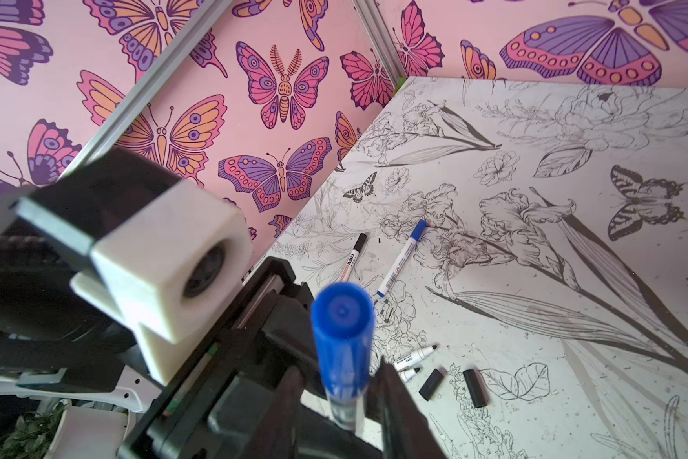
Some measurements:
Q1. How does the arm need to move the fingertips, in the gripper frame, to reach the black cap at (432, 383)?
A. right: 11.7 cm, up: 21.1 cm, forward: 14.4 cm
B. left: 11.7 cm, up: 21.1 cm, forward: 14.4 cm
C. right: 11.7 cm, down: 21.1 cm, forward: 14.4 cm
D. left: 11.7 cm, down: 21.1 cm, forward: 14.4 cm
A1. C

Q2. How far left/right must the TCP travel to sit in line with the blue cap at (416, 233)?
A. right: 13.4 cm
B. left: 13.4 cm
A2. A

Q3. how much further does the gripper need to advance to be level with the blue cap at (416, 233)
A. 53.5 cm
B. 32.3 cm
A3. B

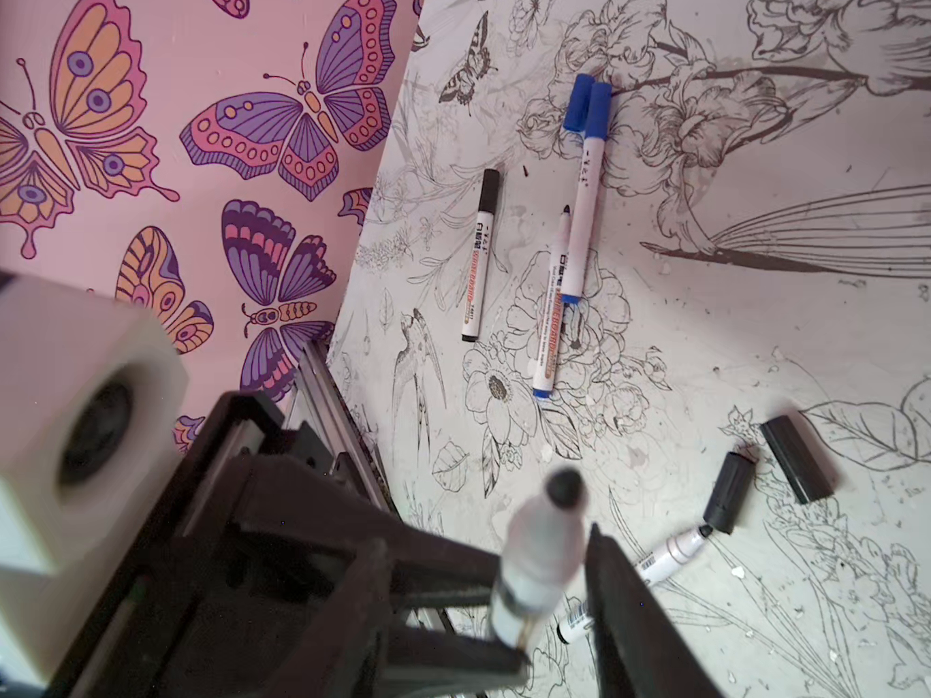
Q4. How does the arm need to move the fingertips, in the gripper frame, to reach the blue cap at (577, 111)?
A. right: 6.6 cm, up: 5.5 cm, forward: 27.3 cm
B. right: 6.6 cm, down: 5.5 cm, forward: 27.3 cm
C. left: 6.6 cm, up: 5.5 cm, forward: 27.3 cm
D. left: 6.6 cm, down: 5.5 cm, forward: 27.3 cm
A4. A

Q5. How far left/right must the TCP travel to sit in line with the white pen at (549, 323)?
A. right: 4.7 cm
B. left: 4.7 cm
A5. A

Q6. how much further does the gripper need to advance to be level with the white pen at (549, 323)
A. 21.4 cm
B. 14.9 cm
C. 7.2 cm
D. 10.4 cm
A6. A

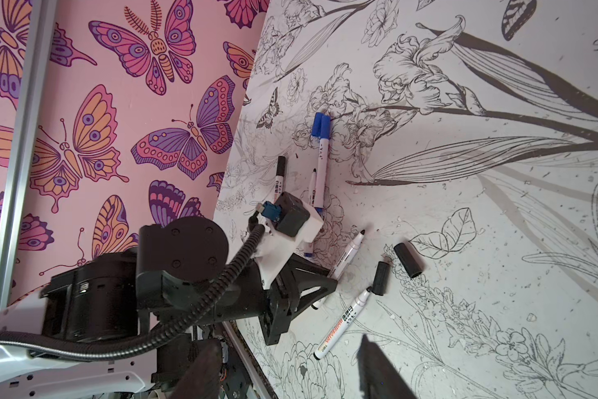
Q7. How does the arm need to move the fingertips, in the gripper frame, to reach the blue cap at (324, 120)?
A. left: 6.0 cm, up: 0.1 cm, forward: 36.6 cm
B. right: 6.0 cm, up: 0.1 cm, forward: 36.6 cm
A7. B

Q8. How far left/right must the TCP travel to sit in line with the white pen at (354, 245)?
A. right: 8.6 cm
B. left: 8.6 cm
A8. A

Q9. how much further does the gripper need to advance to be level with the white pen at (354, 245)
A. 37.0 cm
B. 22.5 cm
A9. B

